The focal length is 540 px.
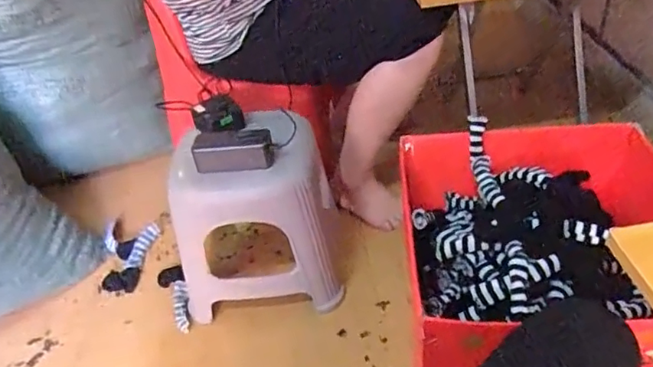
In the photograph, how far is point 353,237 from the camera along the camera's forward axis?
1240 mm

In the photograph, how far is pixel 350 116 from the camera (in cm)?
122.3

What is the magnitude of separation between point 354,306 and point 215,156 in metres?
0.400

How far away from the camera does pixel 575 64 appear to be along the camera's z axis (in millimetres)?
1425

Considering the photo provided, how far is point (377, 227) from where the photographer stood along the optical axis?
1266mm

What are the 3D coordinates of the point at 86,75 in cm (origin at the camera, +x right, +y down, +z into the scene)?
(-63.3, -28.5, 144.9)

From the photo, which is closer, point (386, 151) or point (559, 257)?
point (559, 257)

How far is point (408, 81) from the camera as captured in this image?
113.9 cm

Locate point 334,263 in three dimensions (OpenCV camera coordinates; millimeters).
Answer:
(16, 168, 1151)

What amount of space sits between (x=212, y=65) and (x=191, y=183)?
355 mm

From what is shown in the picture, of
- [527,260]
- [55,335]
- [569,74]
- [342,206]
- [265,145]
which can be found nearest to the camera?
[527,260]

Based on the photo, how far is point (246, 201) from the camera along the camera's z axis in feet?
3.075

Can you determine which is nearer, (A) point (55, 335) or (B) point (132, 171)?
(A) point (55, 335)

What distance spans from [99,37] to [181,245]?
69.0 cm

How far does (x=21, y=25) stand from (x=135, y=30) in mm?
268

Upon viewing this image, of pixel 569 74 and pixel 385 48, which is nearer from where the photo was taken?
pixel 385 48

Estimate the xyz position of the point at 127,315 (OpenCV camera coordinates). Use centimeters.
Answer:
(-42.2, 27.9, 116.4)

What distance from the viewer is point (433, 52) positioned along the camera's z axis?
3.508 ft

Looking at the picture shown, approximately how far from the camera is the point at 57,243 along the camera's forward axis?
1.185 metres

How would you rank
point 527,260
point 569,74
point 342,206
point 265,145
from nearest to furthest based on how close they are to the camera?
1. point 527,260
2. point 265,145
3. point 342,206
4. point 569,74

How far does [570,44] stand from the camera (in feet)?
4.682

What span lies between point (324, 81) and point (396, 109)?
0.173 metres

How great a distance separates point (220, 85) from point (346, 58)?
28.8 centimetres
